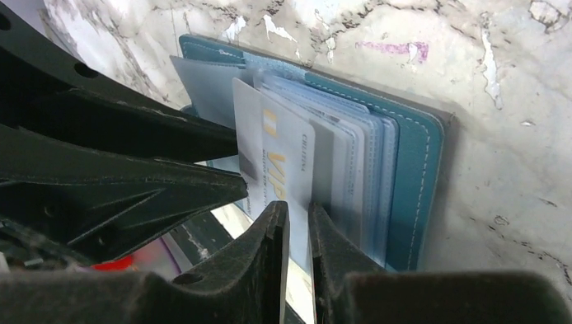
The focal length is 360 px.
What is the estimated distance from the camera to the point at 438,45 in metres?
0.094

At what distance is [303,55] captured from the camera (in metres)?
0.138

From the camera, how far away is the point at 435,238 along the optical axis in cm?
12.0

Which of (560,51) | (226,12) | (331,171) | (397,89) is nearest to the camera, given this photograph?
(560,51)

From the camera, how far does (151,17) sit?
23.9cm

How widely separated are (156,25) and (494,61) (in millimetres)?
214

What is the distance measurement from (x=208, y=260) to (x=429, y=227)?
75 mm

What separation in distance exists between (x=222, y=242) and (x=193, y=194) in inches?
5.75

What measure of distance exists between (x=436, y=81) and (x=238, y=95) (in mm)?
91

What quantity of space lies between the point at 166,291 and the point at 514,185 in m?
0.091

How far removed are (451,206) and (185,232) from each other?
1.016 feet

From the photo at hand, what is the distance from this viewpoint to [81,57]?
1.508 feet

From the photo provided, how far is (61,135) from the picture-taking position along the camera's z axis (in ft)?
0.567

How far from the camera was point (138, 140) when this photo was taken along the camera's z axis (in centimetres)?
17.9

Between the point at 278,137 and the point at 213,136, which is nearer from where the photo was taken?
the point at 278,137

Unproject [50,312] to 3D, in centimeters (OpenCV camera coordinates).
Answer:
(-2.1, 1.3, 3.3)

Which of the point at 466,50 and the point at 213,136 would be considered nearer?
the point at 466,50

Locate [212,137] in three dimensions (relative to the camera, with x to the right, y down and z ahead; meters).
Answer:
(-0.036, -0.012, 0.182)

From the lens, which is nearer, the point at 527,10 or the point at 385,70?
the point at 527,10

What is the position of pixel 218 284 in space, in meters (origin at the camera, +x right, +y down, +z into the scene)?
(-0.013, 0.023, 0.068)

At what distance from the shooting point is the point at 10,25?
150 millimetres

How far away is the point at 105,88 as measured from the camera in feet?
0.546

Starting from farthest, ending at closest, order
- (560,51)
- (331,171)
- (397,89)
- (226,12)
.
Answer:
(226,12) > (331,171) > (397,89) > (560,51)
